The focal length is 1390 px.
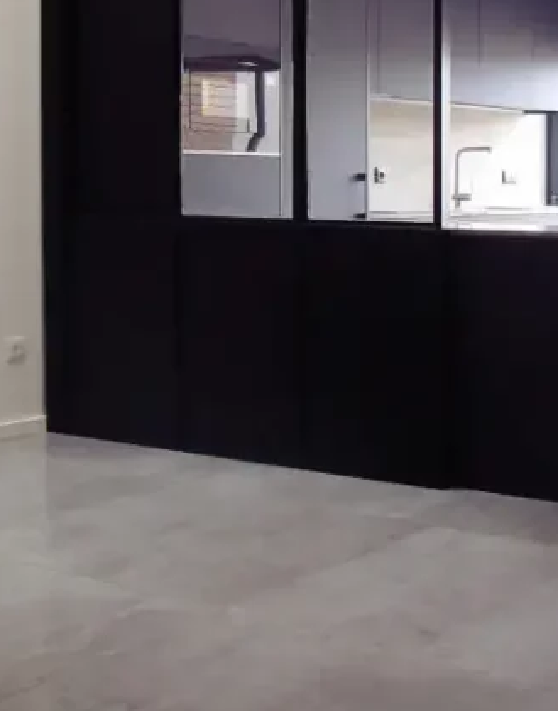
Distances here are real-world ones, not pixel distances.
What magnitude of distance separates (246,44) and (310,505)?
2166mm

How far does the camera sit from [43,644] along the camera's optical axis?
132 inches

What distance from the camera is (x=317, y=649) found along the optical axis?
10.9 feet

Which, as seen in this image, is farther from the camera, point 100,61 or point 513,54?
point 513,54

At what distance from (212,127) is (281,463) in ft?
4.79

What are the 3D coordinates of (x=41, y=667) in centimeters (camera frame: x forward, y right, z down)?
(319, -52, 68)

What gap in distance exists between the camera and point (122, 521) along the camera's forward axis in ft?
14.8

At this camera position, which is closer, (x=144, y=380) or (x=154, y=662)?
(x=154, y=662)

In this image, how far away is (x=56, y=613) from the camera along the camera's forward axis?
11.7ft

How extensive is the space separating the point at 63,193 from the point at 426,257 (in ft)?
5.79

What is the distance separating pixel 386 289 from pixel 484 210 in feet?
9.24

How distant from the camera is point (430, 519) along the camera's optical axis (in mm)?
4565

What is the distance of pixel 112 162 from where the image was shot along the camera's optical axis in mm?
5762

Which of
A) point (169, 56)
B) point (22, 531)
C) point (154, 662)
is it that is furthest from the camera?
point (169, 56)

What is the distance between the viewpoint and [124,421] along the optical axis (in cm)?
585

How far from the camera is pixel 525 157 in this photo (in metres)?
8.81

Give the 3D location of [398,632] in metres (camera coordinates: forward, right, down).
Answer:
(3.44, 0.28, 0.65)

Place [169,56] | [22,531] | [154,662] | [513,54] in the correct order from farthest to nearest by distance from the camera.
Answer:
[513,54], [169,56], [22,531], [154,662]

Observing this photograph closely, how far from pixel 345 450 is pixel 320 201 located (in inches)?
52.2

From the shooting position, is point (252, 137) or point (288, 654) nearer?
point (288, 654)

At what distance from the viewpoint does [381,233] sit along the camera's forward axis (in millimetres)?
5027

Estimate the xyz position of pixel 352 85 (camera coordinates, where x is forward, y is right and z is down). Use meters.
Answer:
(6.33, 0.34, -1.25)

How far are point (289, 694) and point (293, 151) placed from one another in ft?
8.50
